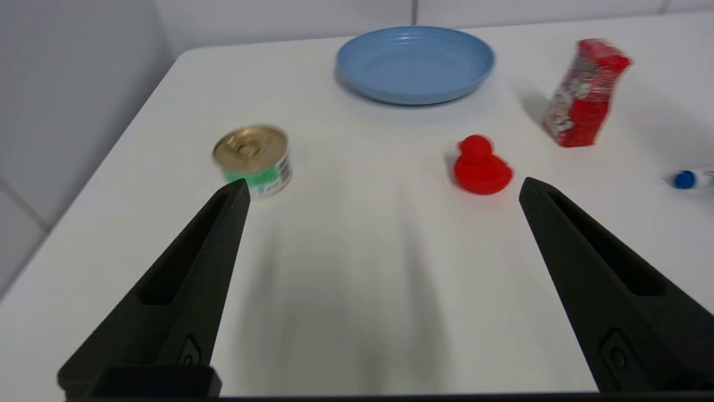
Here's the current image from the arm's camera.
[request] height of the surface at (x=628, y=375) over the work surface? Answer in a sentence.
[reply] Relative to the work surface, the height of the surface at (x=628, y=375) is 14.1cm.
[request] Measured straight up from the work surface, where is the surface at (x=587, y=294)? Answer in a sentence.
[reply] Measured up from the work surface, the surface at (x=587, y=294) is at 14.1cm.
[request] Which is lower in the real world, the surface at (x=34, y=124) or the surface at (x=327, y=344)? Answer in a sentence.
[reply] Of the surface at (x=34, y=124) and the surface at (x=327, y=344), the surface at (x=327, y=344) is lower.
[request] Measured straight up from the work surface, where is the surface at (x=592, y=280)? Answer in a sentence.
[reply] Measured up from the work surface, the surface at (x=592, y=280) is at 14.6cm.
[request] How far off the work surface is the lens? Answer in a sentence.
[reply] The lens's height over the work surface is 22.1cm.
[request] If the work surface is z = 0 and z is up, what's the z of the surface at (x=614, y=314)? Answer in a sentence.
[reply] Measured up from the work surface, the surface at (x=614, y=314) is at 14.7cm.
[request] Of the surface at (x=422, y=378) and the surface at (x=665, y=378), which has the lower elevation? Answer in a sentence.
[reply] Of the surface at (x=422, y=378) and the surface at (x=665, y=378), the surface at (x=422, y=378) is lower.
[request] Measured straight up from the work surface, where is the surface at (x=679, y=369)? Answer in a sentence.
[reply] Measured up from the work surface, the surface at (x=679, y=369) is at 15.4cm.
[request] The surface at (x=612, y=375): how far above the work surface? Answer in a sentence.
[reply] The surface at (x=612, y=375) is 13.6cm above the work surface.
